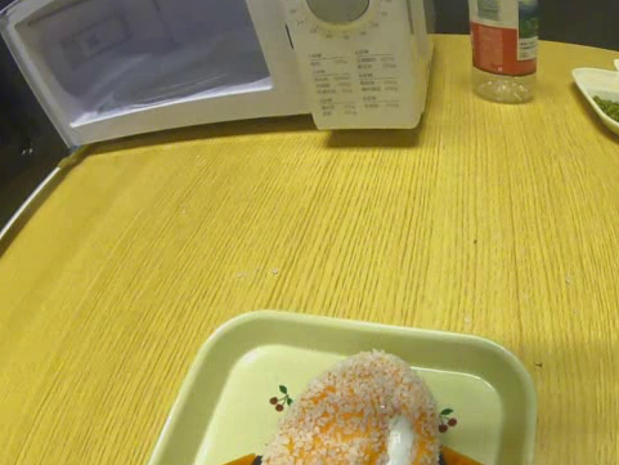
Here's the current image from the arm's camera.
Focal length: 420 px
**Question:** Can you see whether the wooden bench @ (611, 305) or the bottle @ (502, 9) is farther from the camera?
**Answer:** The bottle.

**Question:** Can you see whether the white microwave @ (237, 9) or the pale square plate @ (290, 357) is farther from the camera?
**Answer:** The white microwave.

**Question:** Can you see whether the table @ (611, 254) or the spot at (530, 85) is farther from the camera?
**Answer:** The spot at (530, 85).

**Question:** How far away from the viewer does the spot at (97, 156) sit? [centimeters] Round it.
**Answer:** 42 cm.

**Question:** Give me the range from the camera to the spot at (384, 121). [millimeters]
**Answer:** 284 mm.

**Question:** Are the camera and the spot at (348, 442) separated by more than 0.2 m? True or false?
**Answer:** False.

